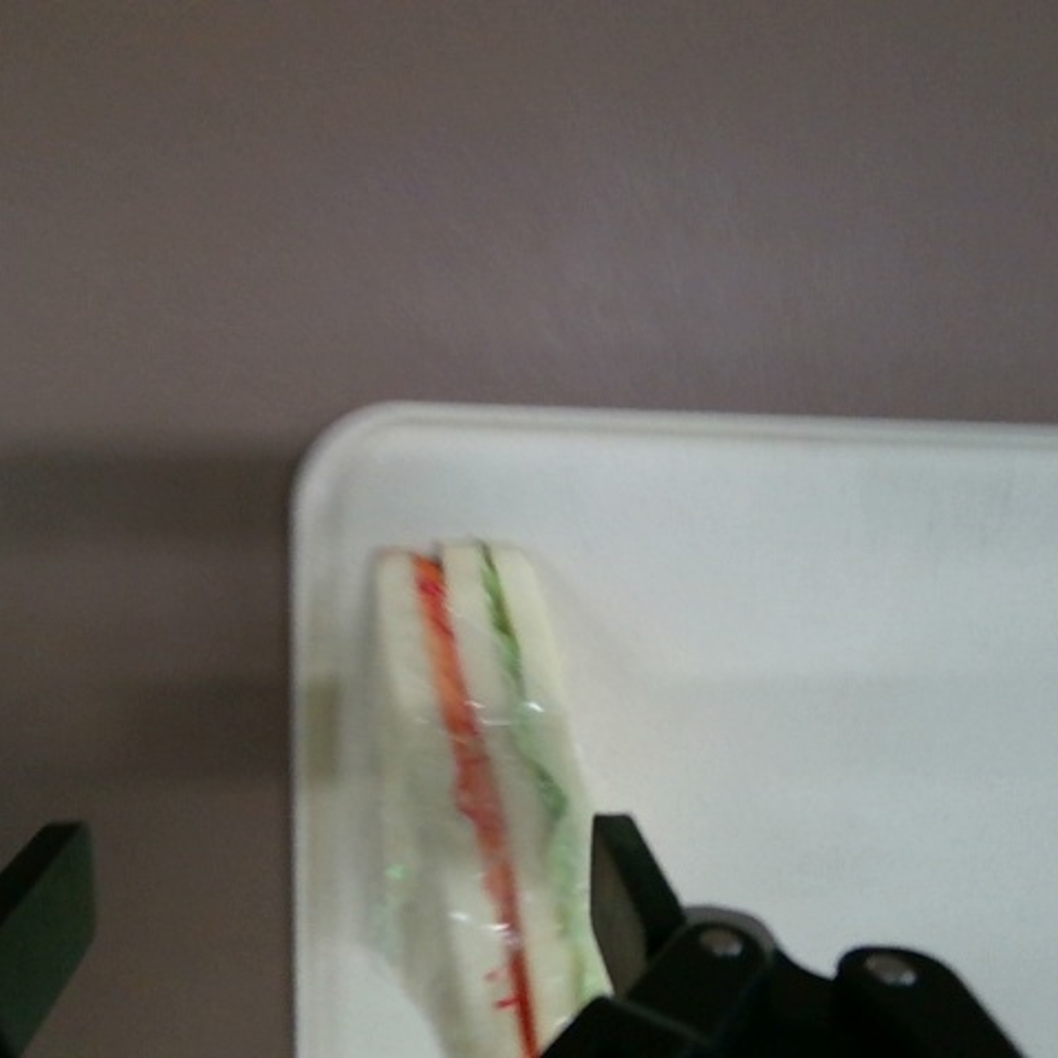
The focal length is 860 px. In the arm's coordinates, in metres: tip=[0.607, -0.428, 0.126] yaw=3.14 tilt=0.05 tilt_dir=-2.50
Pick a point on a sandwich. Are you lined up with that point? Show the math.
Sandwich: pixel (479, 772)
Spot straight below the gripper: (408, 678)
Error right in the image ~ 0.020 m
Error up in the image ~ -0.020 m
Image right, in the arm's axes = (cos(yaw), sin(yaw)) = (cos(3.14), sin(3.14)) = (-1.000, 0.002)
Image up, in the arm's axes = (-sin(yaw), cos(yaw)) = (-0.002, -1.000)
Move = error right * image right + error up * image up = 0.020 * (-1.000, 0.002) + (-0.020) * (-0.002, -1.000) = (-0.020, 0.020) m
Goal = tip + move = (0.607, -0.428) + (-0.020, 0.020) = (0.587, -0.408) m
Length of the move = sqrt((-0.020)**2 + 0.020**2) = 0.028 m
Lined up (within 0.02 m)? 0.028 >= 0.02, so no
